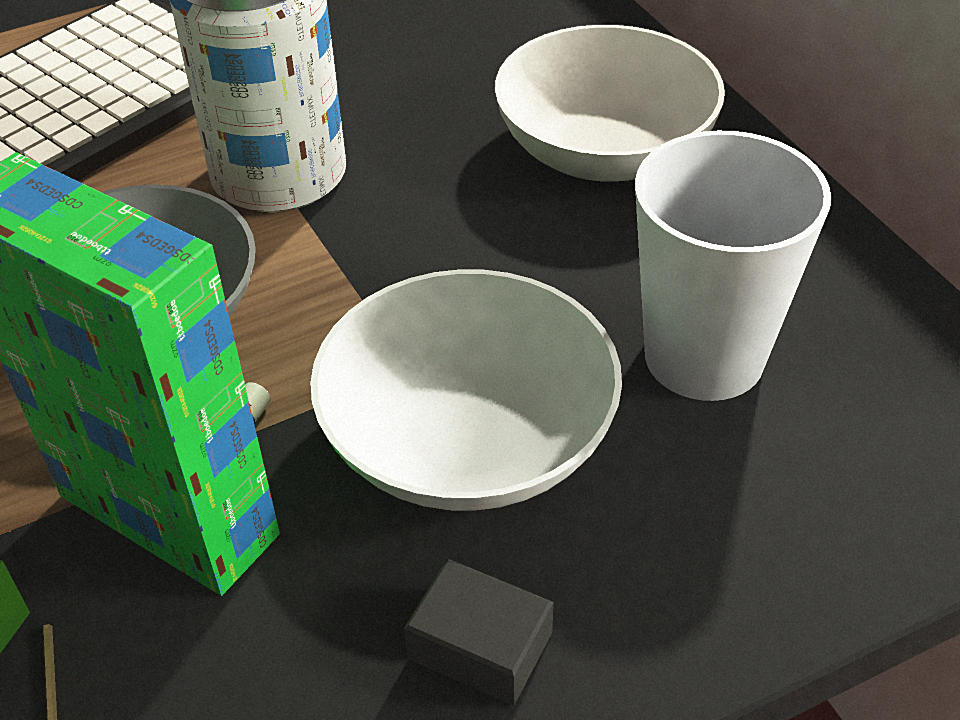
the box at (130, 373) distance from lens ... 16 inches.
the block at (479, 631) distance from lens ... 18 inches.
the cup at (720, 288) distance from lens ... 20 inches.
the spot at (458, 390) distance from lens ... 23 inches.
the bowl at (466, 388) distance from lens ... 23 inches.
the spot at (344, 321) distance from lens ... 22 inches.
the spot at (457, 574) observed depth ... 19 inches.
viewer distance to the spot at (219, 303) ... 17 inches.
